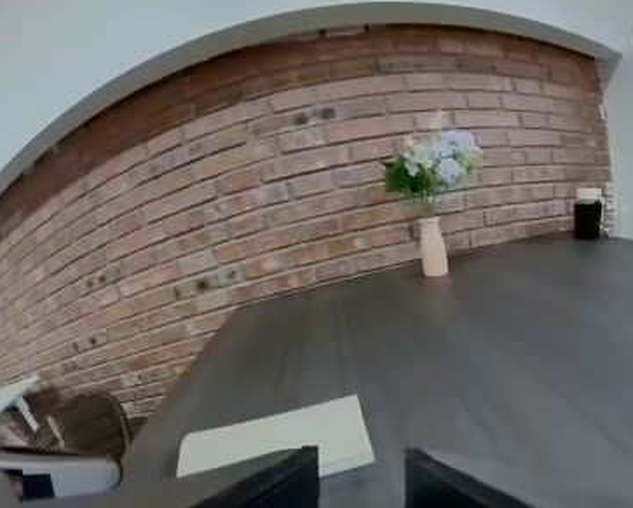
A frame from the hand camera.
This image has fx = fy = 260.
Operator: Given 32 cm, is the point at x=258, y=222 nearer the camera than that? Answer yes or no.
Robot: no
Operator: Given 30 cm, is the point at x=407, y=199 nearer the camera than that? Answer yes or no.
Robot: no
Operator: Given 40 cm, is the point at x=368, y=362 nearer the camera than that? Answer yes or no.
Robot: yes
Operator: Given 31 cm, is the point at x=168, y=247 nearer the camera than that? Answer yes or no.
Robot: no
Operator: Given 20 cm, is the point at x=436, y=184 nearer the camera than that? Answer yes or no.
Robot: no
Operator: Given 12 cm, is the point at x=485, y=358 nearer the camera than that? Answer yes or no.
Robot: no
